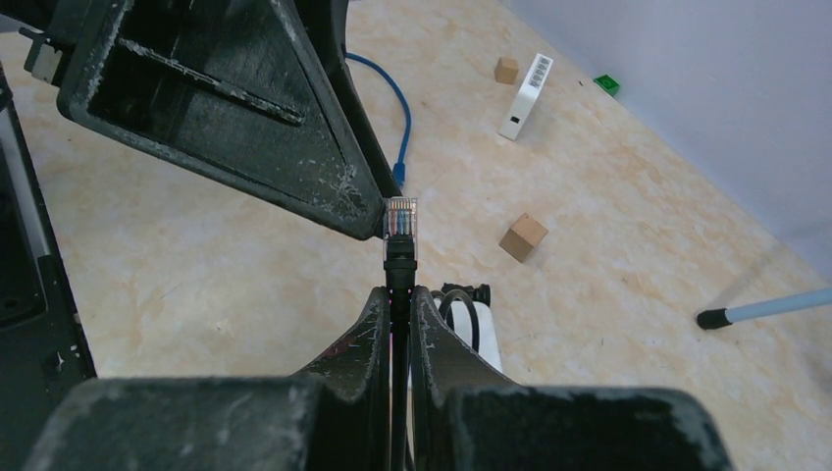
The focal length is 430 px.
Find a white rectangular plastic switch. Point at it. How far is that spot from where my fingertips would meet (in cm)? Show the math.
Where the fingertips would meet: pixel (405, 297), depth ≈ 14.9 cm
White rectangular plastic switch: pixel (539, 71), depth ≈ 50.4 cm
Ahead = object depth − fingertip depth = 50.4 − 14.9 = 35.5 cm
Right of the fingertips ≈ 15.0 cm
Down from the fingertips ≈ -22.0 cm
Distance = √(ahead² + right² + down²) = √(35.5² + 15.0² + (-22.0)²) = 44.4 cm
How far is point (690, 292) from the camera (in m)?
0.449
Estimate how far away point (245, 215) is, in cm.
37.8
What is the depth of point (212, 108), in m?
0.117
